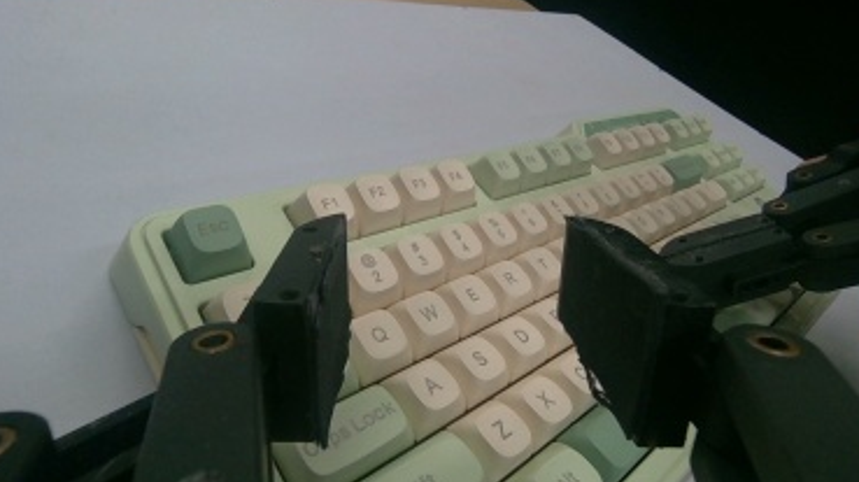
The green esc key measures 2 centimeters across.
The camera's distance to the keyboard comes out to 13 centimeters.
